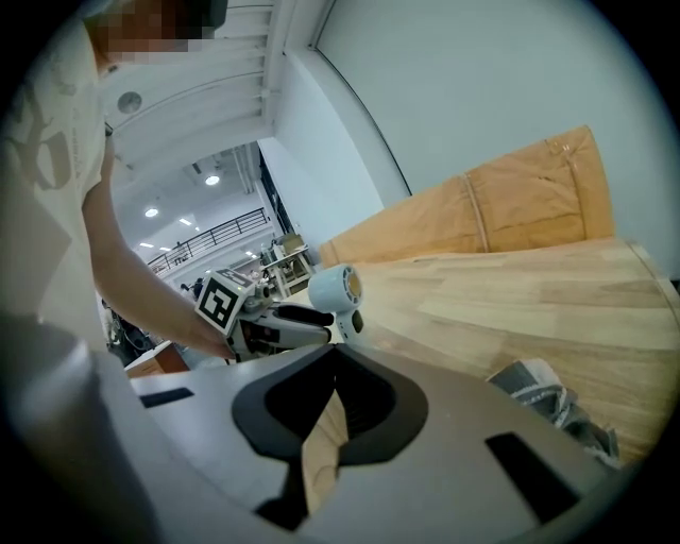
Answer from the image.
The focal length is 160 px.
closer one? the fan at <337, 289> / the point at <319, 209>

the fan at <337, 289>

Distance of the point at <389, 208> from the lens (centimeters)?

73.0 cm

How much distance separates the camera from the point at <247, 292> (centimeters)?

19.8 cm

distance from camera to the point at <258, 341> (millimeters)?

198 mm

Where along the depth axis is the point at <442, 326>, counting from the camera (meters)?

0.246 m

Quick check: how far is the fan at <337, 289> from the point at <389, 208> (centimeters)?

67.2 cm

